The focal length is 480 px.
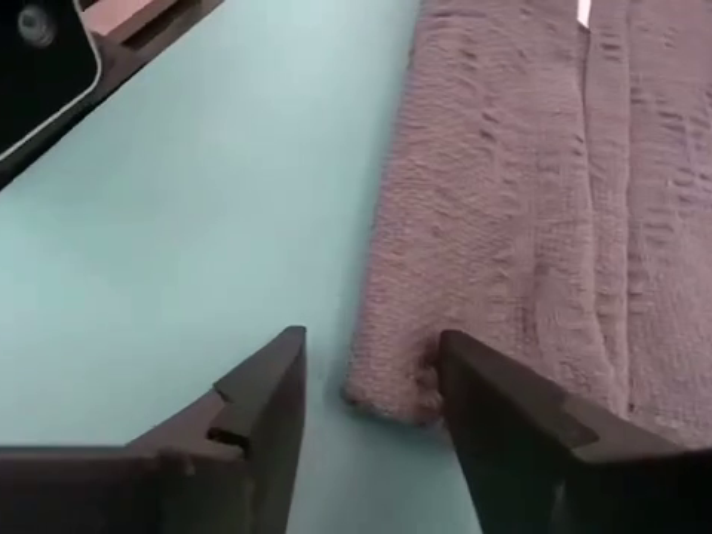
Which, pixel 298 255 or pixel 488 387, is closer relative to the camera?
pixel 488 387

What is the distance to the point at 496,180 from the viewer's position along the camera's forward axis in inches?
5.20

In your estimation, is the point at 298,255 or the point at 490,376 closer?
the point at 490,376

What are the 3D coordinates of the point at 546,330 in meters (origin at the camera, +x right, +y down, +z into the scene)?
(0.045, 0.015, 0.118)

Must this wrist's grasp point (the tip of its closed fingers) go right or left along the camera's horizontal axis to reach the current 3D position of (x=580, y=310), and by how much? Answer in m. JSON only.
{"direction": "right", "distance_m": 0.052}

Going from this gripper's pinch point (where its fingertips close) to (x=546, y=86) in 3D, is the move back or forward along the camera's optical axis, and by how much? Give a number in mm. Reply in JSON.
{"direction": "forward", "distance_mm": 38}

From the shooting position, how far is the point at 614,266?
0.131 m

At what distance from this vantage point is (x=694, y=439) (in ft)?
0.389

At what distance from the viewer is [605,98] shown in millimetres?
154

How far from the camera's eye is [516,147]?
137 millimetres

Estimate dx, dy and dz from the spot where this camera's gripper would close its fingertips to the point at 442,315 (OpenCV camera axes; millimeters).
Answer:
(17, -8, 6)

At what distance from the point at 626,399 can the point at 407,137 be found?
0.085 metres

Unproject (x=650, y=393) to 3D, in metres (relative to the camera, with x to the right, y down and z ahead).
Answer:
(0.071, 0.031, 0.121)

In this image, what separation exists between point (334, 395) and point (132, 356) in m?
0.048

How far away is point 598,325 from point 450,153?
0.057m

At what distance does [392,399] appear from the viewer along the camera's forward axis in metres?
0.107

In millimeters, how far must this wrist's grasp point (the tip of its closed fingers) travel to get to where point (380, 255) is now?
24

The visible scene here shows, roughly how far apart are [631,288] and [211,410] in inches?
4.45

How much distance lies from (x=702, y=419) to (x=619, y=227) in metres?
0.051

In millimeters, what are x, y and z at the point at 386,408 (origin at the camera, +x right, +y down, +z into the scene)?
(6, 31, 106)

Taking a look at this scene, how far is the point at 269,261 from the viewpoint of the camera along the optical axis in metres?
0.124

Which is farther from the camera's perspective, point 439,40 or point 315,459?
point 439,40

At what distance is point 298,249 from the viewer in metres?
0.127

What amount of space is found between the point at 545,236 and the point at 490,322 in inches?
1.15

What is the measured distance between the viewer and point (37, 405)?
10.0cm
